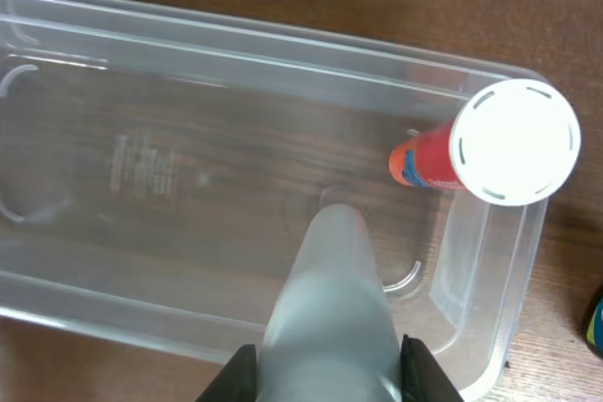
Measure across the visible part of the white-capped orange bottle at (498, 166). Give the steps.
True size ≈ 3.1 cm
Edge pixels: (461, 110), (524, 205)
Apparent size = √((524 - 461)² + (205 - 110)²) = 114 px
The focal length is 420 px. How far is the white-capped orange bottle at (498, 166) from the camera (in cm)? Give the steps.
Depth = focal length × true size / apparent size = 420 × 3.1 / 114 = 11.4 cm
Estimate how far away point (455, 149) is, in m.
0.114
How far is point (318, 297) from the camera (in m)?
0.106
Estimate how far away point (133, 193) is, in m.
0.267
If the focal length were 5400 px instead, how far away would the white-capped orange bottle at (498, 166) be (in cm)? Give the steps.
Depth = focal length × true size / apparent size = 5400 × 3.1 / 114 = 146.8 cm
